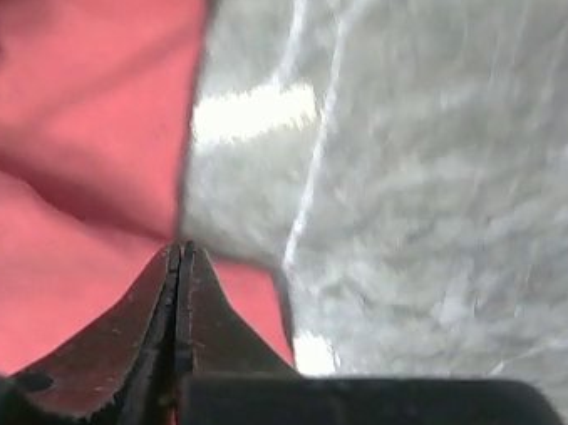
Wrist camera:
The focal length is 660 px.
* **camera-to-pixel (163, 342) distance:** 9.3 centimetres
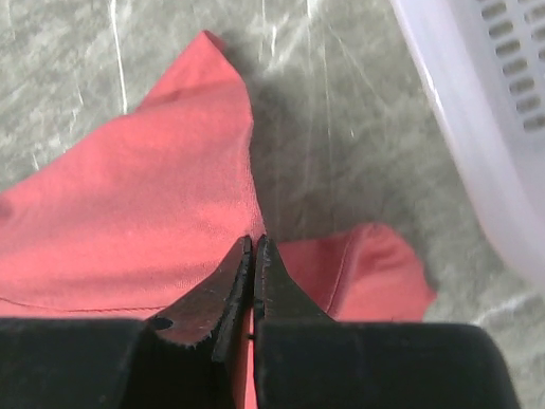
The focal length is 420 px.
* **camera-to-pixel (228, 296) distance:** 9.3 centimetres
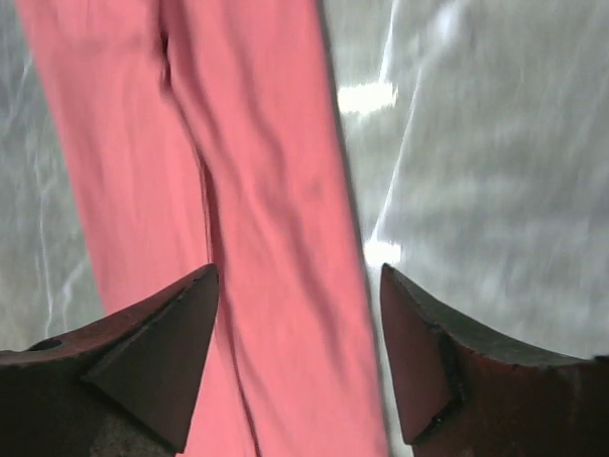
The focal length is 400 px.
* **camera-to-pixel (587, 291) distance:** 19.7 centimetres
